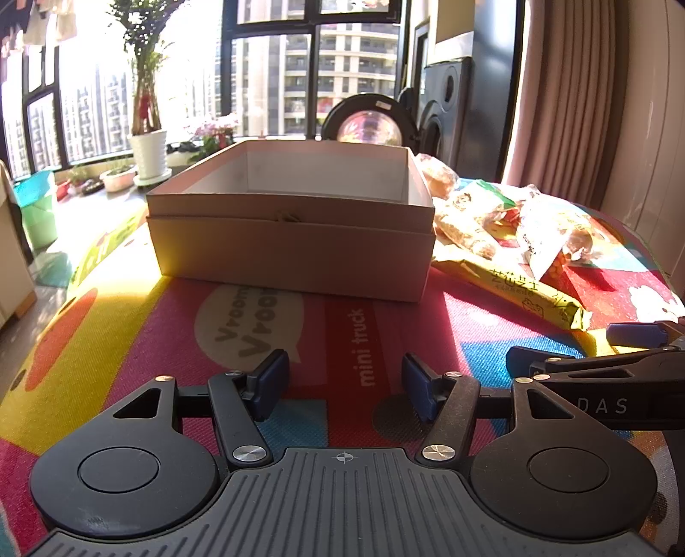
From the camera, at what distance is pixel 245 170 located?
353 mm

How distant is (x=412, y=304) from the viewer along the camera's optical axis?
0.217 meters

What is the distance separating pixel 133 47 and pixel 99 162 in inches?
46.77

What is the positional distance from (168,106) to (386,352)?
269.3 cm

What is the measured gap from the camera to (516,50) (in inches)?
21.60

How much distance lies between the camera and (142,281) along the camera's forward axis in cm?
21.6

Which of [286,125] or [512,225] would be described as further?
[286,125]

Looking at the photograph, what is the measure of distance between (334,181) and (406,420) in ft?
0.940

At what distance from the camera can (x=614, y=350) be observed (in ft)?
0.583

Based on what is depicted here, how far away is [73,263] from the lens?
1.200 meters

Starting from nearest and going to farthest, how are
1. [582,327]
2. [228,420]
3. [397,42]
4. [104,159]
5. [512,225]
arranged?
[228,420] < [582,327] < [512,225] < [397,42] < [104,159]

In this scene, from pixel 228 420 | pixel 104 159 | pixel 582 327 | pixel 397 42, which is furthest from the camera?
pixel 104 159

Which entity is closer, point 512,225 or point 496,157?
point 512,225

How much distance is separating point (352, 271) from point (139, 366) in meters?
0.144

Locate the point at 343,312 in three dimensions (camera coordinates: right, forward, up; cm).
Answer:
(0.0, 20.6, -2.0)

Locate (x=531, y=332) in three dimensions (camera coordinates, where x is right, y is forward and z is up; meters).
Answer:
(0.132, 0.196, -0.035)

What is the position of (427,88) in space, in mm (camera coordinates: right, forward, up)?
(396, 1282, 915)

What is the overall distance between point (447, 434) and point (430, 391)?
3.9cm

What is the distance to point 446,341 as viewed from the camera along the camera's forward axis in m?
0.189

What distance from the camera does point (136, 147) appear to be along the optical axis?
182.7 cm

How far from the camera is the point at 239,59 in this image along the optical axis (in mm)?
1948

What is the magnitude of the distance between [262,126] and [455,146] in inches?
71.60

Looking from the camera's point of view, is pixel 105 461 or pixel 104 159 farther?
pixel 104 159
